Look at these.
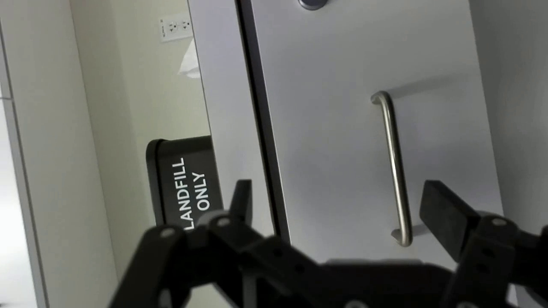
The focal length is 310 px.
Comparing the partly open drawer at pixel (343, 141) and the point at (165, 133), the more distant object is the point at (165, 133).
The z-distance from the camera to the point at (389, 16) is 23.8cm.
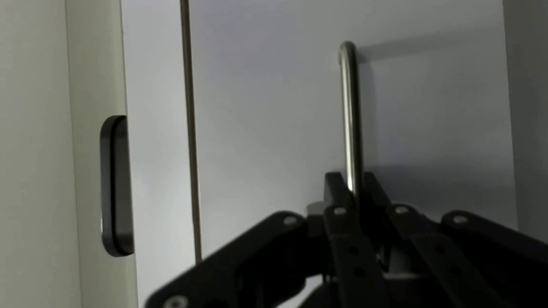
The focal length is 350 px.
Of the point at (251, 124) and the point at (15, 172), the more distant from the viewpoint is the point at (15, 172).
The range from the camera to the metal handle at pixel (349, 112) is 16.8cm.
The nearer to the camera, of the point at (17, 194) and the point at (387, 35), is the point at (387, 35).
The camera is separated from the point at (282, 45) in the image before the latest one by 24.2cm.
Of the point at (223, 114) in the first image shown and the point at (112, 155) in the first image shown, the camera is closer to the point at (223, 114) in the first image shown.
